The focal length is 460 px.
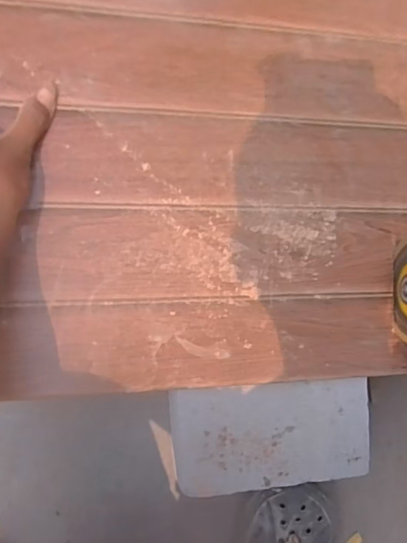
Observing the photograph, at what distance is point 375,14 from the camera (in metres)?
0.50

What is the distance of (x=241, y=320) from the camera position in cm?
43.0

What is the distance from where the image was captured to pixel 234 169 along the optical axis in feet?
1.47

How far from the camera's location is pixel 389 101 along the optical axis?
1.610ft

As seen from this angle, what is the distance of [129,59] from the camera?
17.48 inches

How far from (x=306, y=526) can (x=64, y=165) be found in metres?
0.42

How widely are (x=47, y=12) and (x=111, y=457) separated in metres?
0.42

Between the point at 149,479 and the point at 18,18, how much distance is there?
448 millimetres

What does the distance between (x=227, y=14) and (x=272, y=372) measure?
1.096 ft

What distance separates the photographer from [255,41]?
47.3 cm

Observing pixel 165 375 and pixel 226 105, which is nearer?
pixel 165 375

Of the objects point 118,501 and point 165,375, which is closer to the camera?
point 165,375

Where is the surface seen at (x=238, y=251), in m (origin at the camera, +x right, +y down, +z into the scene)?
(0.033, -0.014, 0.438)

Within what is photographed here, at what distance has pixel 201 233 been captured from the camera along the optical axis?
43.5 centimetres

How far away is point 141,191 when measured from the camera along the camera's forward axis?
16.97 inches

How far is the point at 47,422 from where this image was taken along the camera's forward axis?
452 millimetres

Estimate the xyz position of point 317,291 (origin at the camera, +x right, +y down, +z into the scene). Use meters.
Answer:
(0.111, 0.024, 0.450)

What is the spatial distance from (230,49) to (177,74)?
58mm

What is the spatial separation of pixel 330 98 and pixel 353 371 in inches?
10.53

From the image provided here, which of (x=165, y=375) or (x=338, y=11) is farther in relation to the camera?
(x=338, y=11)

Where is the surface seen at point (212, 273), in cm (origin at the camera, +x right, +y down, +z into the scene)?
(0.8, 0.6, 43.1)
